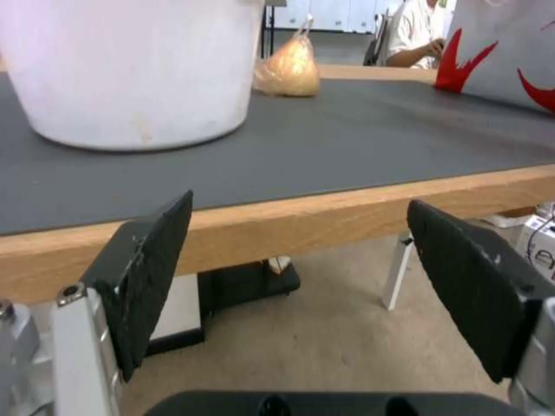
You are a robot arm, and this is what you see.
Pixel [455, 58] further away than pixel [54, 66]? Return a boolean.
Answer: True
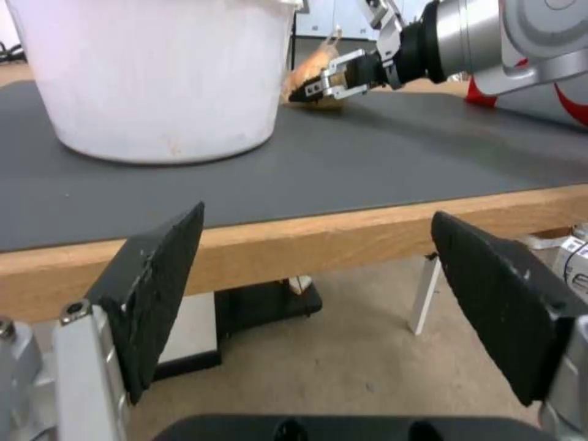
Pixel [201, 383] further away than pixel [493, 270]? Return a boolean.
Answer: True
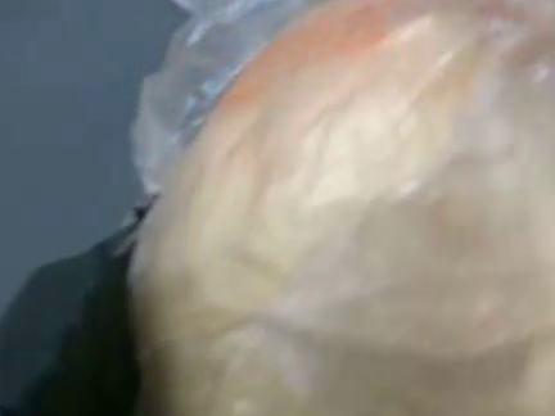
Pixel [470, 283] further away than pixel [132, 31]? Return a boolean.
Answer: False
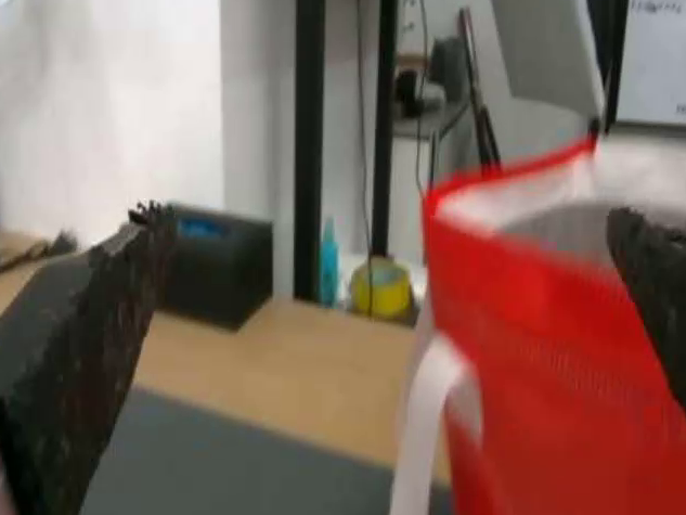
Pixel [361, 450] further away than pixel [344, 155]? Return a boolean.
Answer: False
